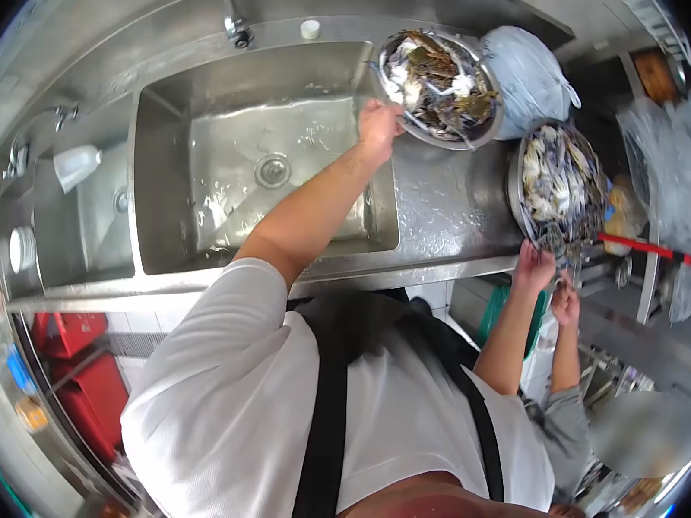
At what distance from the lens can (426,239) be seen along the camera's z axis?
552mm

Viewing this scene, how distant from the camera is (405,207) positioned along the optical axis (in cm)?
54.2

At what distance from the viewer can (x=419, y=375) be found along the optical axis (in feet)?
0.765

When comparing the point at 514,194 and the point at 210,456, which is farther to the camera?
the point at 514,194

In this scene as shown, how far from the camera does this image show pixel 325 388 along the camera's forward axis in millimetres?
176

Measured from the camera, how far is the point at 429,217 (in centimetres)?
54.6

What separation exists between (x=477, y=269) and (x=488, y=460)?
0.473 metres

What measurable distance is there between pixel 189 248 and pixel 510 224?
3.099 ft

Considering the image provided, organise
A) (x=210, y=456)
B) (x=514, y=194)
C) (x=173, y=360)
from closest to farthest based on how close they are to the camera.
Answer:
(x=210, y=456) < (x=173, y=360) < (x=514, y=194)

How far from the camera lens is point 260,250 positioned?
315 millimetres

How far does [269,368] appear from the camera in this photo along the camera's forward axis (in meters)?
0.171

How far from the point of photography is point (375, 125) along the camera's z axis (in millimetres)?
389

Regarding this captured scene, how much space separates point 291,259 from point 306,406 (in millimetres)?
204

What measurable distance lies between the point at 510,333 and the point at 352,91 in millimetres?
763

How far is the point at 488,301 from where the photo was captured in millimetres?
1074

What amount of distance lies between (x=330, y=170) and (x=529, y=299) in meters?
0.434

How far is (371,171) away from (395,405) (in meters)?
0.327

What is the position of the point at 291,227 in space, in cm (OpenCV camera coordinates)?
(-6.7, -3.9, 32.7)

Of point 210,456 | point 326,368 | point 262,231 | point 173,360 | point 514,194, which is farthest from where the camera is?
point 514,194

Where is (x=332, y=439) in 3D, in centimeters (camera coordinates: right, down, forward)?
(-0.9, 11.6, 14.2)

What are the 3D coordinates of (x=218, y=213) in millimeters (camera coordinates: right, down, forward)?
(-418, -150, 799)

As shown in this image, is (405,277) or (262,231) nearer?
(262,231)
